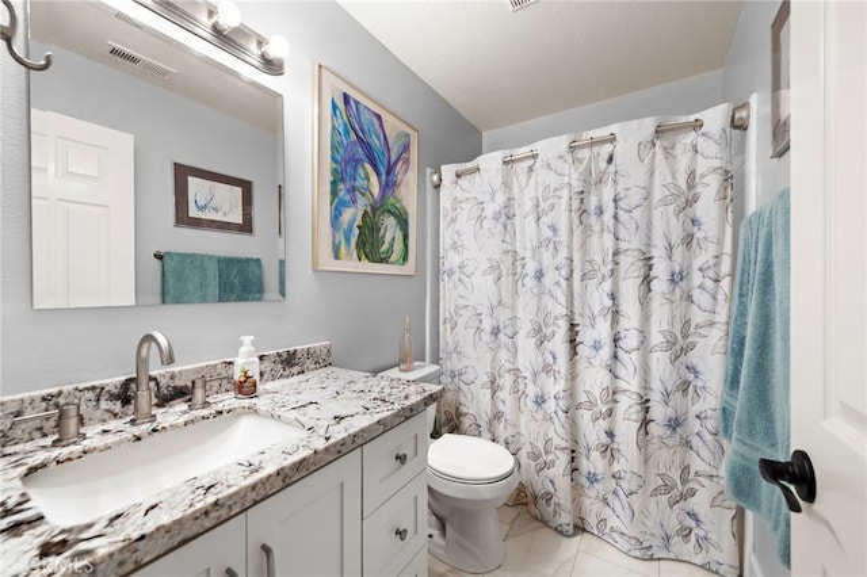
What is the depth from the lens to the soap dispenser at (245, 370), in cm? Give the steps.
Edges: (247, 335), (246, 397)
Real size parallel to the image plane ≈ 18.3 cm
Size in pixels = sqrt((247 - 246)^2 + (397 - 335)^2) = 62 px
Focal length ≈ 360 px
Distance from the camera = focal length * real size / size in pixels = 360 * 18.3 / 62 = 106.3 cm
